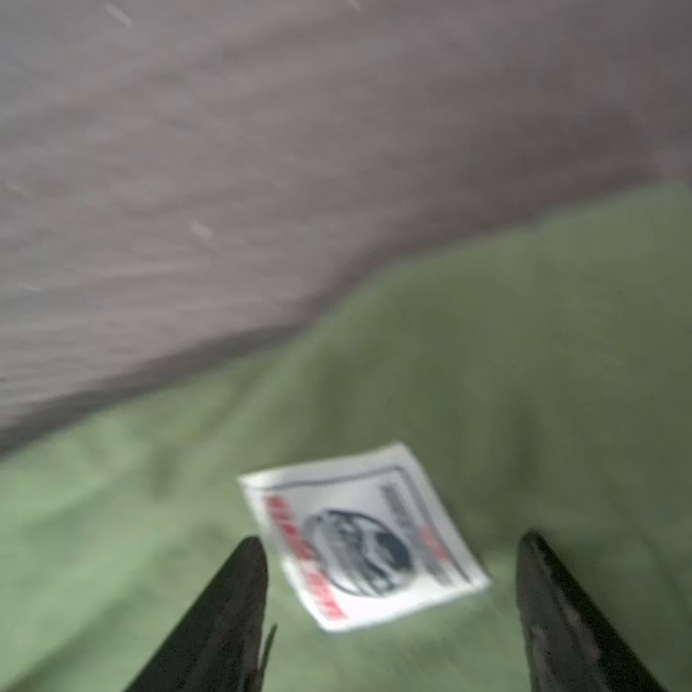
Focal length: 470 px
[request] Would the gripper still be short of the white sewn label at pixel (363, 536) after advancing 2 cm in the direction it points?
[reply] no
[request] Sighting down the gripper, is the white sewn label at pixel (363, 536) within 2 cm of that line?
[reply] yes
